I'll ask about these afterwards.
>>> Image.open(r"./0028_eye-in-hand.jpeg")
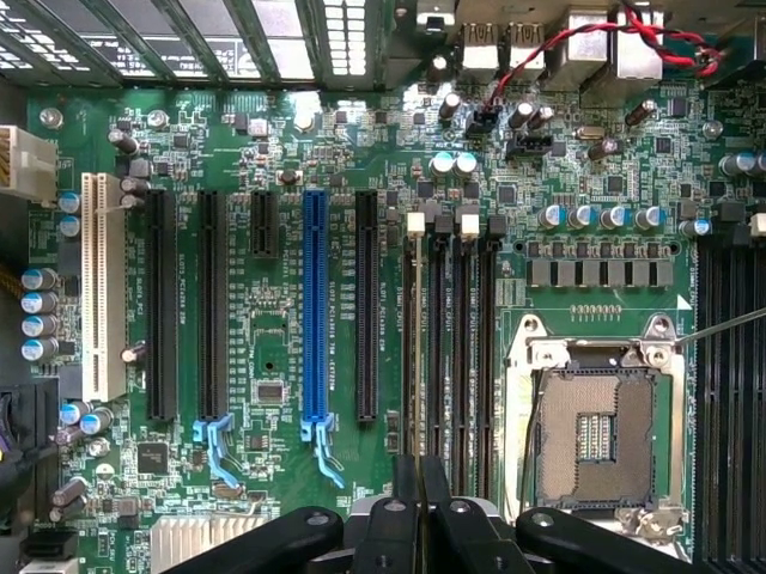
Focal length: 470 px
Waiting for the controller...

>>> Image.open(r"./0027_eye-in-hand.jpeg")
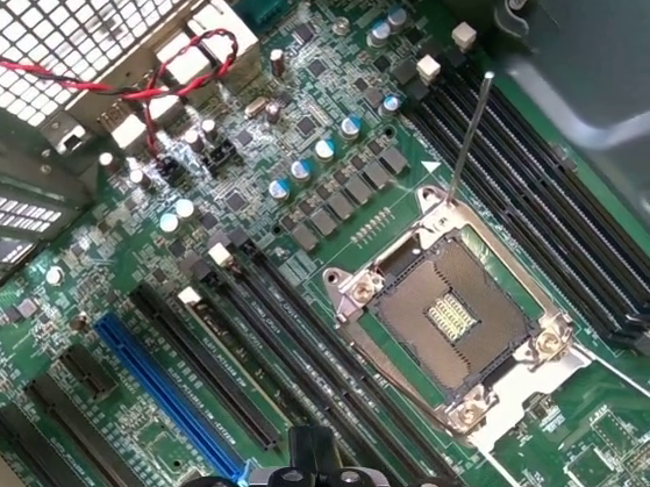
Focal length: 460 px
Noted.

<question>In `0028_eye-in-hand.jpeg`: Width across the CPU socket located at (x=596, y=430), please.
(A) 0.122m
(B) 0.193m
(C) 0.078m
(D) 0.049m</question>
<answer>D</answer>
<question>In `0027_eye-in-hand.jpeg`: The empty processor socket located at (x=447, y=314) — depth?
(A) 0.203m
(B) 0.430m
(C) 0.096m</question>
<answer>A</answer>
